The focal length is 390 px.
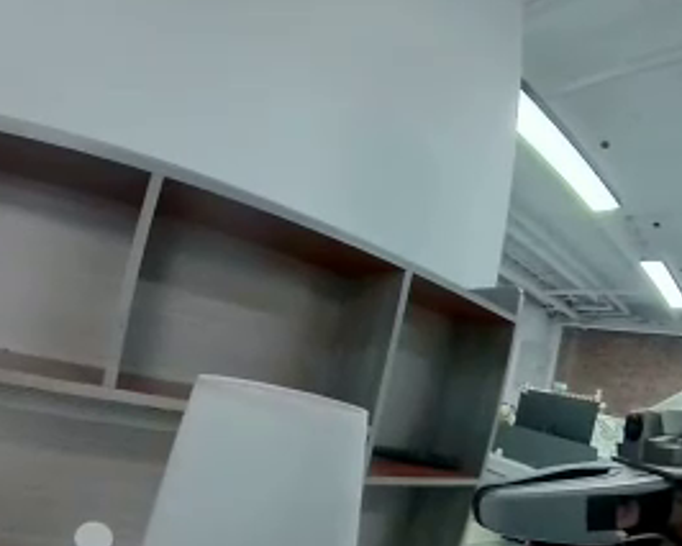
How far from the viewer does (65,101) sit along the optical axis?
43.3cm

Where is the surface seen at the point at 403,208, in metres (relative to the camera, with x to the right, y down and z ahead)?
(0.109, -0.114, 0.697)

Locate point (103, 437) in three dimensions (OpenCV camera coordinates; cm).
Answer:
(-30.0, 19.1, 40.2)

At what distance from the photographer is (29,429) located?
1.173 ft

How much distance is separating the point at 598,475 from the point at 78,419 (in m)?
0.529

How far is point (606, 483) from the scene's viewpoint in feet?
0.546

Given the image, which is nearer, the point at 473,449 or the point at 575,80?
the point at 473,449

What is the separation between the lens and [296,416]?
18.6cm

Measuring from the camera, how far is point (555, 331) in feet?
16.186

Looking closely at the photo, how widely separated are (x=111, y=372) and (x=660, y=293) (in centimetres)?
547.5

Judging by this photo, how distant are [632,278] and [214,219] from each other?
4807 mm

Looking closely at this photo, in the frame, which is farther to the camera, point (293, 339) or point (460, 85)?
point (460, 85)

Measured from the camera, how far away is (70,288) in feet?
1.343

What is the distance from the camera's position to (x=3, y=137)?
0.303 meters

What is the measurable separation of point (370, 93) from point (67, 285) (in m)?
0.562

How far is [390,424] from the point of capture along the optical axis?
2.080ft

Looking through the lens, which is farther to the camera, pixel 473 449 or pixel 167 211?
pixel 473 449

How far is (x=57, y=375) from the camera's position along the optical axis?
30.6 cm

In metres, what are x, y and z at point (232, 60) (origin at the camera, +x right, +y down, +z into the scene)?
(-0.152, -0.319, 0.558)

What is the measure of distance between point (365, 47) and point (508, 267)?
4.089m

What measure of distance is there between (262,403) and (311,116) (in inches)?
20.93

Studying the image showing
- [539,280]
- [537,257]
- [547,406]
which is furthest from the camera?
[539,280]

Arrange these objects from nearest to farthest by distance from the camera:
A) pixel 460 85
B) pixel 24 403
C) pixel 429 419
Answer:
pixel 24 403, pixel 429 419, pixel 460 85
